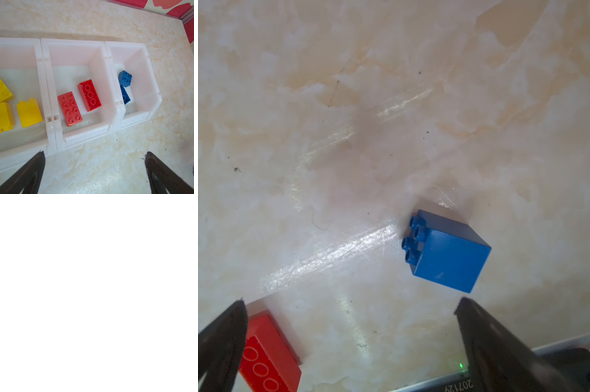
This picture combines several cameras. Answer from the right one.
Operator: how far the surface at <499, 109> from the surface at <439, 303>
Report lengths in metres. A rough figure will do. Number only.
Robot: 0.14
Operator: Give an estimate of the distance between the surface at <412, 166> and the counter at <205, 136>. Report lengths in metres. A rough figure will do. Number only.
Robot: 0.15
Operator: Depth to the surface at <424, 89>, please. Report lengths in metres. A rough figure will do. Number only.
Robot: 0.15
Operator: Relative to the camera, is the counter at <205, 136> nearer than the surface at <235, 334>? Write 1 for yes and 0 for no.
Robot: 0
Operator: Judging from the image, how far is the surface at <540, 307> from the surface at <235, 334>, in metres? A rough figure will do. Number only.
Robot: 0.21
Operator: Work out how far the surface at <433, 59> is from the camera's viewpoint. Report lengths in metres. A rough figure will do. Number only.
Robot: 0.14
